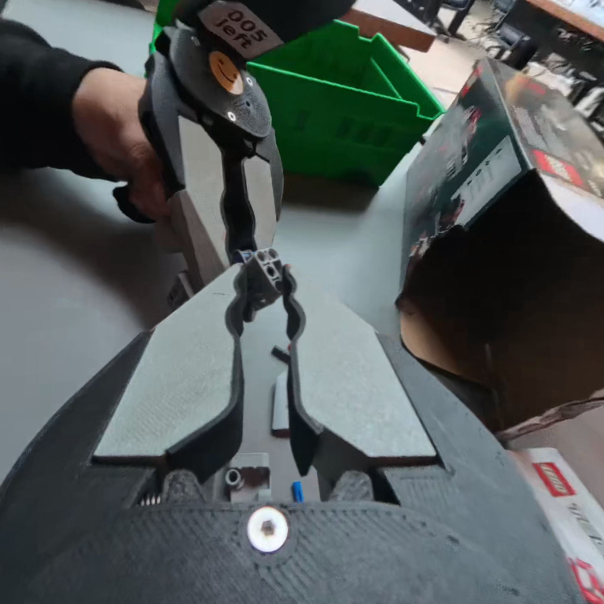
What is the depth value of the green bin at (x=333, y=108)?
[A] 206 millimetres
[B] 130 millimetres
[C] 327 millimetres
[C] 327 millimetres
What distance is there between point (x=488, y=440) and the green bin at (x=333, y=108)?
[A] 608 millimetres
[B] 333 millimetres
[B] 333 millimetres
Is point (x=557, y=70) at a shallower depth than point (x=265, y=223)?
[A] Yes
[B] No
[B] No
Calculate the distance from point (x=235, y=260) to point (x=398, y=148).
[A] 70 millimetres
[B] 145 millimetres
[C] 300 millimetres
[C] 300 millimetres
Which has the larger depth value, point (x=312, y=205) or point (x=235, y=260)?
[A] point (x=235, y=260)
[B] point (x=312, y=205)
[B] point (x=312, y=205)
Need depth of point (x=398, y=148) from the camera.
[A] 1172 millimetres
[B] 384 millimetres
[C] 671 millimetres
[B] 384 millimetres
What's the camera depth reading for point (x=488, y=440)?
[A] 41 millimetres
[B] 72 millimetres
[B] 72 millimetres
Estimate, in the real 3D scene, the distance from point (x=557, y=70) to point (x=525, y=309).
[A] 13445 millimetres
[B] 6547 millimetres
[B] 6547 millimetres
